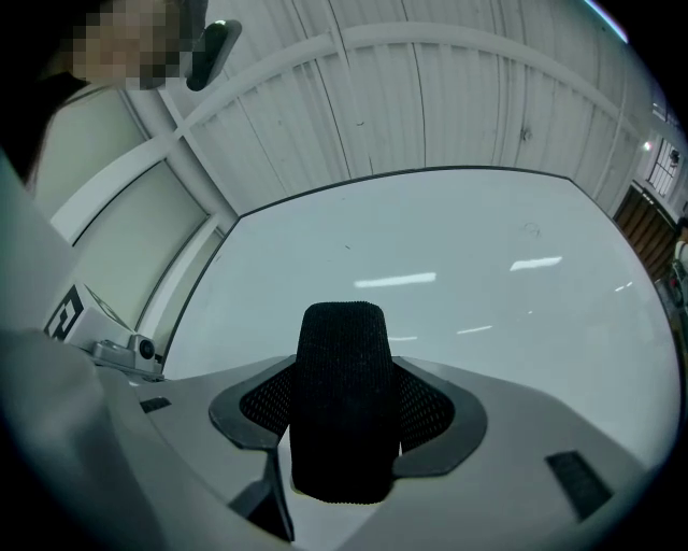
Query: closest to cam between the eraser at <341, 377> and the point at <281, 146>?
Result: Going with the eraser at <341, 377>.
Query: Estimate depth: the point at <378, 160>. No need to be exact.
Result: Around 1.2 metres.
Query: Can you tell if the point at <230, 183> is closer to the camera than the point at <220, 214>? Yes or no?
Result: yes
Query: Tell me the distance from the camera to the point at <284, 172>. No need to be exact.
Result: Estimated at 1.3 metres.
